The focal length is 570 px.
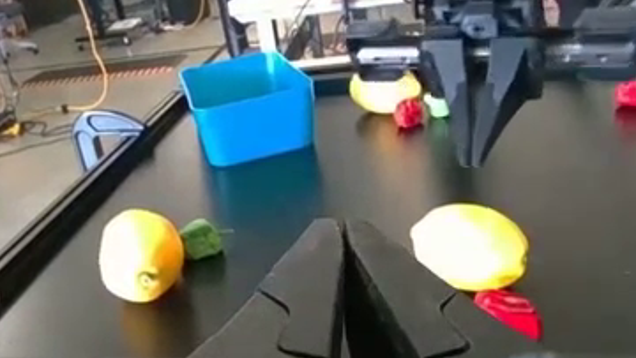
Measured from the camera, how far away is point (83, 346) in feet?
1.113

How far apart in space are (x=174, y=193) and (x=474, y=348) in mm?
481

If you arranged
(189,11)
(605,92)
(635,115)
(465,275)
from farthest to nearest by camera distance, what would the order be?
1. (189,11)
2. (605,92)
3. (635,115)
4. (465,275)

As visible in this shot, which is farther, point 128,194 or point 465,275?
point 128,194

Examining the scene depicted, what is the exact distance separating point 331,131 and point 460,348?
544mm

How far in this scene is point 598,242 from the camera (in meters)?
0.369

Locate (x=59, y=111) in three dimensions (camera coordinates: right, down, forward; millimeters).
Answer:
(-1646, -426, 3544)

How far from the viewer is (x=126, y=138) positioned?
63.2 centimetres

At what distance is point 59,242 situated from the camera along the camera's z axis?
468 mm

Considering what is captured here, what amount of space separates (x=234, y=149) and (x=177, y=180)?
62 millimetres

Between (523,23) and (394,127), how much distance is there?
25.1cm

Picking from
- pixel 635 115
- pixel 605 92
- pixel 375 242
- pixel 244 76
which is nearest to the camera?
pixel 375 242

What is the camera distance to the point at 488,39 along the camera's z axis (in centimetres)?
34.5

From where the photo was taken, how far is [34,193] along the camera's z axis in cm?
260.7

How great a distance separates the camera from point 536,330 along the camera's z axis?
29.8cm

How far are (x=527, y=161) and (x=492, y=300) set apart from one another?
211 mm

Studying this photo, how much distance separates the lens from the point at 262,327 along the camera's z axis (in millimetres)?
66

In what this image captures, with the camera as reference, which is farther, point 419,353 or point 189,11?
point 189,11

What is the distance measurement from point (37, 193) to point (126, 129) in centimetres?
224.5

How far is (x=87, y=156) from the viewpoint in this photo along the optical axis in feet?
2.169

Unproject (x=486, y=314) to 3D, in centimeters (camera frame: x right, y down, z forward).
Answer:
(2.0, 1.6, 7.1)

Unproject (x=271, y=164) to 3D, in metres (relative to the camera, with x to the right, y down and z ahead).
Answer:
(-0.045, -0.014, 0.545)

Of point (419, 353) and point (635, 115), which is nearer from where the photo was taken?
point (419, 353)
